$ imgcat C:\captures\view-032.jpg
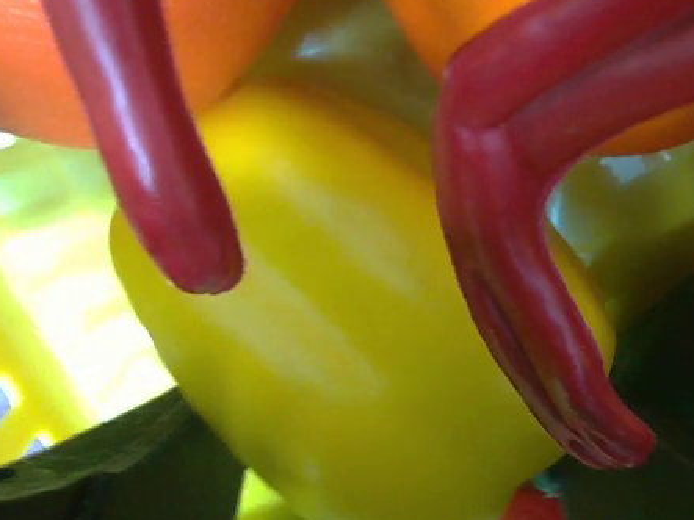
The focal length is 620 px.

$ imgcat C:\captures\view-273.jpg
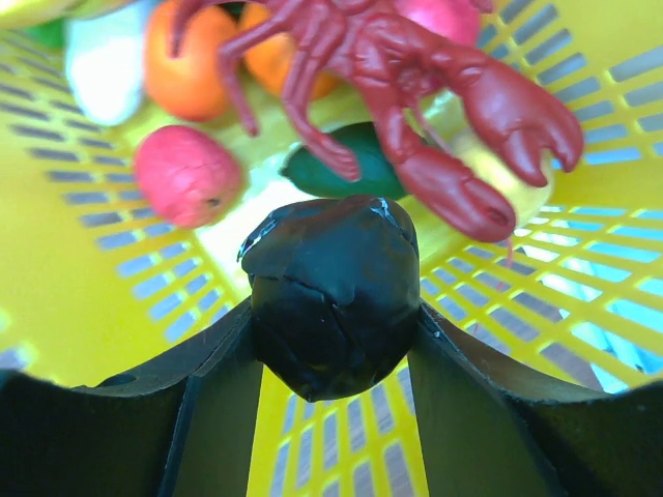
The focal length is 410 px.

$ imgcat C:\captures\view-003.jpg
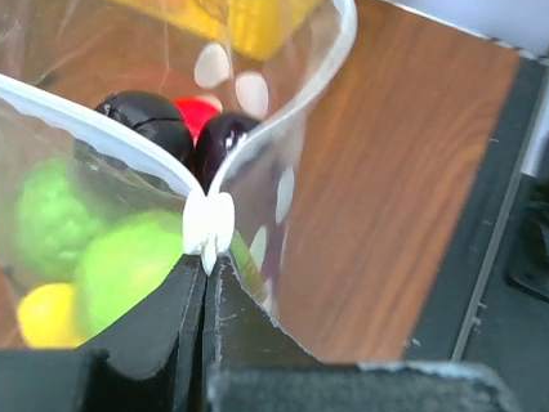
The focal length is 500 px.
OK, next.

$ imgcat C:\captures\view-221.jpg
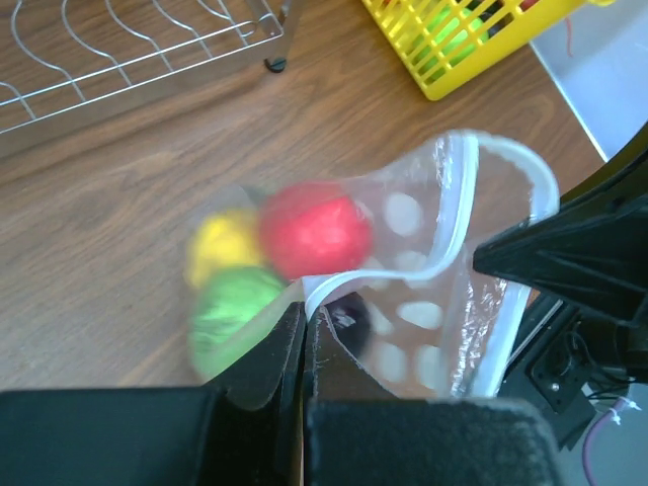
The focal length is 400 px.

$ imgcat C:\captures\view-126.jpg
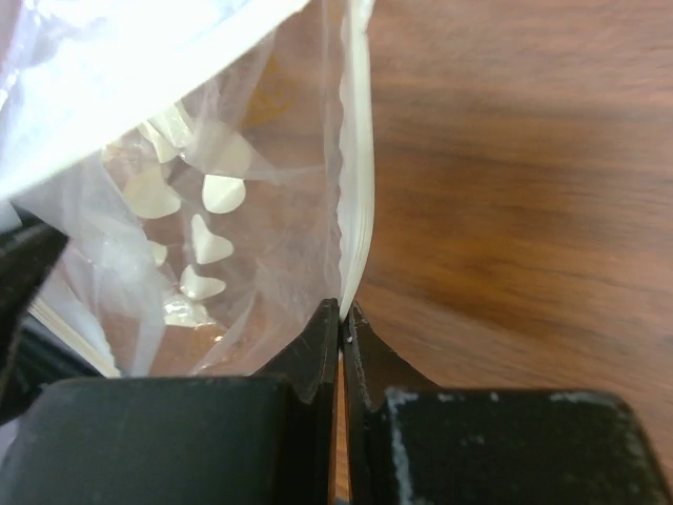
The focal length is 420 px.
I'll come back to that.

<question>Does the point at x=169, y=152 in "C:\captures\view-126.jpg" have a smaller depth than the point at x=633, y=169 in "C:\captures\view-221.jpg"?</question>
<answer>No</answer>
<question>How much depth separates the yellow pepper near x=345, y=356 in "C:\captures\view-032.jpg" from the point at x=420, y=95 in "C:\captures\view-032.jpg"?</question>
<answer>~4.2 cm</answer>
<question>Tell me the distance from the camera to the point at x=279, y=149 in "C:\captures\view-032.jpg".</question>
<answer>~9.1 cm</answer>
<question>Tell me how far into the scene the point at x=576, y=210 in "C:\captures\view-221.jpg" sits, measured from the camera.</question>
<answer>~18.2 cm</answer>
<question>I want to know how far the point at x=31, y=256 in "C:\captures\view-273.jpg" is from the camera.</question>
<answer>~17.2 cm</answer>
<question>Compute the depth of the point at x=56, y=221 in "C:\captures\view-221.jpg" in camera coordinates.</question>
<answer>~33.8 cm</answer>
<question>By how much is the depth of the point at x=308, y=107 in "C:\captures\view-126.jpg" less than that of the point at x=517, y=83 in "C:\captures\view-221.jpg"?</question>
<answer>36.1 cm</answer>
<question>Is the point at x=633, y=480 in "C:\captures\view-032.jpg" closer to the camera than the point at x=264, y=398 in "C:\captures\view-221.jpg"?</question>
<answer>No</answer>
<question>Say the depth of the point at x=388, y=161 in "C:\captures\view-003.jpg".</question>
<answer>~48.1 cm</answer>
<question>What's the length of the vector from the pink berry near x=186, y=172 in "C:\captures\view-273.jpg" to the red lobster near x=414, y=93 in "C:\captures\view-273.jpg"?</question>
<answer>~15.0 cm</answer>
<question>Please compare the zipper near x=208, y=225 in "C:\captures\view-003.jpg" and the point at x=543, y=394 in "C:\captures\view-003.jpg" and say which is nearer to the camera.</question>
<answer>The zipper near x=208, y=225 in "C:\captures\view-003.jpg"</answer>
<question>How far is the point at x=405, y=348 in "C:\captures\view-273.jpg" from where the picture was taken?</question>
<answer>~11.9 cm</answer>
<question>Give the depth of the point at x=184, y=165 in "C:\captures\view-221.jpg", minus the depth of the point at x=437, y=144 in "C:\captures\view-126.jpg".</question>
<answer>21.0 cm</answer>
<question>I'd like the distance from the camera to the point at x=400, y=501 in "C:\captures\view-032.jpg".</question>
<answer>~9.9 cm</answer>
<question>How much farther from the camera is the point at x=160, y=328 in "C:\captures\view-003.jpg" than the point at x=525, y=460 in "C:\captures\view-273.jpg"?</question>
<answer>2.8 cm</answer>
